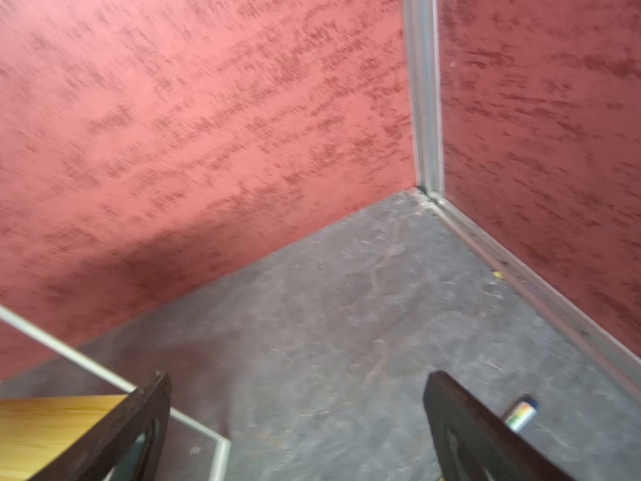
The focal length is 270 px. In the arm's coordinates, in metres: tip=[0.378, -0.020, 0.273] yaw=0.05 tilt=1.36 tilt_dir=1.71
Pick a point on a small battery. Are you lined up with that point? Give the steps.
Small battery: pixel (521, 414)
Spot straight below the gripper: below the image
Gap right in the image ≈ 0.127 m
Gap up in the image ≈ 0.056 m
Image right, in the arm's axes = (cos(yaw), sin(yaw)) = (cos(0.05), sin(0.05)) = (0.999, 0.050)
Image up, in the arm's axes = (-sin(yaw), cos(yaw)) = (-0.050, 0.999)
Move = gap right * image right + gap up * image up = 0.127 * (0.999, 0.050) + 0.056 * (-0.050, 0.999) = (0.124, 0.062) m
Goal = tip + move = (0.378, -0.020) + (0.124, 0.062) = (0.502, 0.042) m
Length of the move = sqrt(0.124^2 + 0.062^2) = 0.139 m
Lined up (within 0.02 m)? 0.139 >= 0.02, so no
